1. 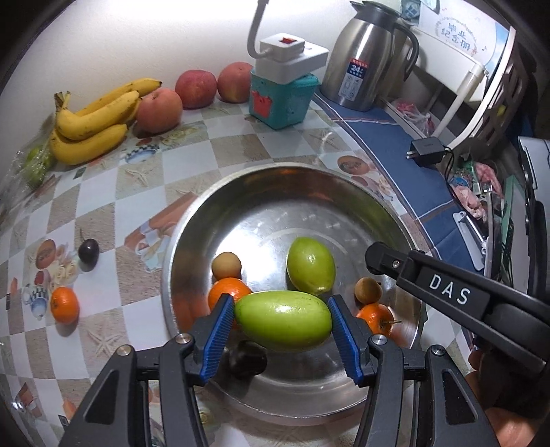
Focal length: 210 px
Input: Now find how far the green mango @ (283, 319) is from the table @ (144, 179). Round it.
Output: approx. 23cm
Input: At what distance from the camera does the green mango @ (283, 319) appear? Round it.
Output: approx. 10cm
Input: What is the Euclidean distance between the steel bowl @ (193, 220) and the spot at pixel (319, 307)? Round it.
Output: approx. 12cm
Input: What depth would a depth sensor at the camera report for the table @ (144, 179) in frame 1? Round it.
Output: approx. 21cm
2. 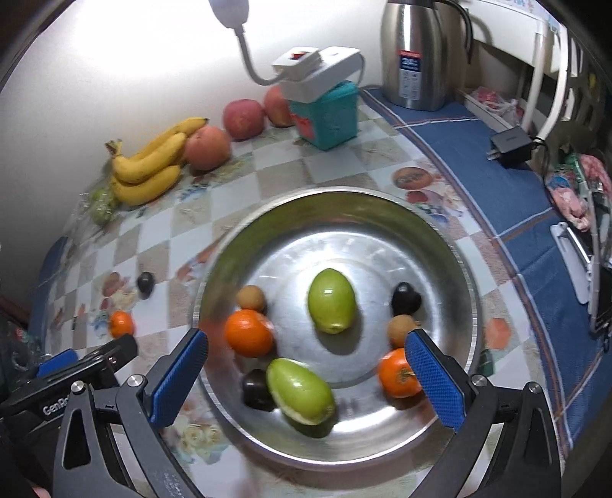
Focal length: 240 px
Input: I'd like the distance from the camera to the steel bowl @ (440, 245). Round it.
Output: approx. 17cm
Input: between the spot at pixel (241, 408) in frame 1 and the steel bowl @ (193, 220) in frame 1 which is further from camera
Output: the steel bowl @ (193, 220) in frame 1
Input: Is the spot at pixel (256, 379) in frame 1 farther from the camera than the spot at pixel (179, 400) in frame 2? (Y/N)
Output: Y
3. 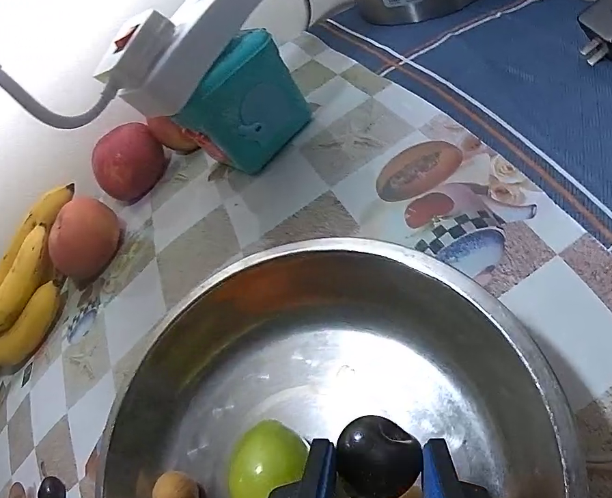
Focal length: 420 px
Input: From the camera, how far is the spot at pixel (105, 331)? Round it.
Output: approx. 31cm
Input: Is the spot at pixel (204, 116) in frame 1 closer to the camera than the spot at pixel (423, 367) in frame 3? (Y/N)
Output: N
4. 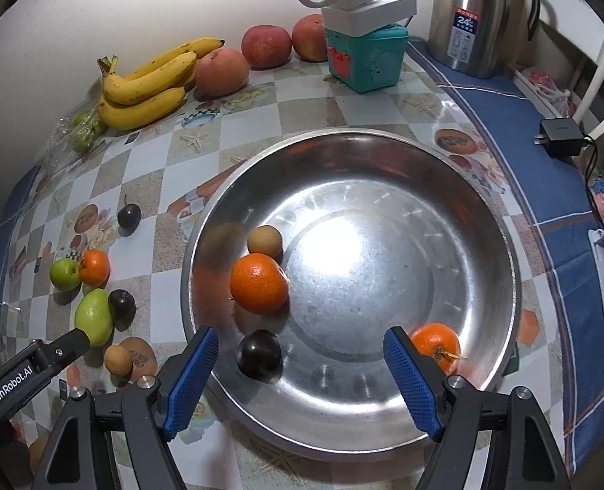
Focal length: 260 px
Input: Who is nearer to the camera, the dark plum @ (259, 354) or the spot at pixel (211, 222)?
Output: the dark plum @ (259, 354)
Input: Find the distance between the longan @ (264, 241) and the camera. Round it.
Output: approx. 18cm
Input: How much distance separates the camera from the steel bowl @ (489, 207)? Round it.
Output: approx. 16cm
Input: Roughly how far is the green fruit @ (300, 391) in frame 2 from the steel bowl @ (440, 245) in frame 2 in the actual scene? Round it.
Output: approx. 16cm
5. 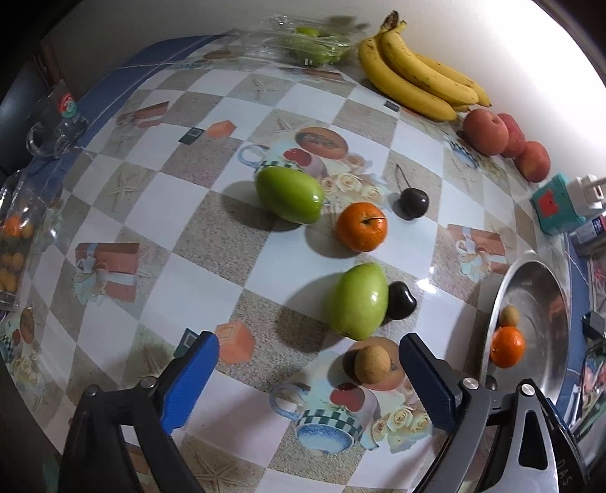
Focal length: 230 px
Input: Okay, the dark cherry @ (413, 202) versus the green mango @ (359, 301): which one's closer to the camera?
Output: the green mango
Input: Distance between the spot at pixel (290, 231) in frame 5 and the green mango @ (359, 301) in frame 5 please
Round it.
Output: approx. 8cm
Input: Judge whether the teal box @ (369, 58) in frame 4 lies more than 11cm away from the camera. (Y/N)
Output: Y
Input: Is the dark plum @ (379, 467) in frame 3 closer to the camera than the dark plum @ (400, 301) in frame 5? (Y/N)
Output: Y
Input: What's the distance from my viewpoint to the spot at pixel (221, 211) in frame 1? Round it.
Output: approx. 19cm
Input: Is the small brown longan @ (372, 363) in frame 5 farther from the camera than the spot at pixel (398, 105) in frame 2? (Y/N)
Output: N
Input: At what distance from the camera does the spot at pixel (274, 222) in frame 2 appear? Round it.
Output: approx. 22cm
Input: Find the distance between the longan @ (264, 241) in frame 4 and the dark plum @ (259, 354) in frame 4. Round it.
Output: approx. 8cm
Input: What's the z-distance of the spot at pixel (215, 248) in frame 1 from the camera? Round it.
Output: approx. 19cm
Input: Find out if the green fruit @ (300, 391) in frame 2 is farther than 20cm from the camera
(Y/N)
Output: N
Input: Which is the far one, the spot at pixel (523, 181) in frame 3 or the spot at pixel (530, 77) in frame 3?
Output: the spot at pixel (530, 77) in frame 3
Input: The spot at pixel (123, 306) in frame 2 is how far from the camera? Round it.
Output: approx. 24cm
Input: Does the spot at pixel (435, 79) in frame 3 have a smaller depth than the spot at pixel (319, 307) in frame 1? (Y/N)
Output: N
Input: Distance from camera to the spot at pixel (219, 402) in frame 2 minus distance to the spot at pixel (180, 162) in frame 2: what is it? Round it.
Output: approx. -19cm
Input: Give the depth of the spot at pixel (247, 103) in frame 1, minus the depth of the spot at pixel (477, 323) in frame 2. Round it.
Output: 18cm
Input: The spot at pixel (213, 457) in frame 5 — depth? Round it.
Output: approx. 12cm
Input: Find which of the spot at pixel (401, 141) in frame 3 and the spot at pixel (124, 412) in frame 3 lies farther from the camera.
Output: the spot at pixel (401, 141) in frame 3
